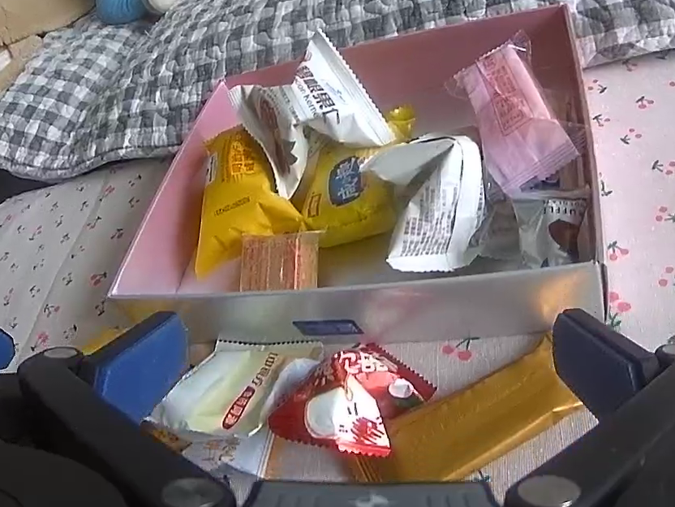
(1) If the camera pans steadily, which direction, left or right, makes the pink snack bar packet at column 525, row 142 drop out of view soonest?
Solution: left
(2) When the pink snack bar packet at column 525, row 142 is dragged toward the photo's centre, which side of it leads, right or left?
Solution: left
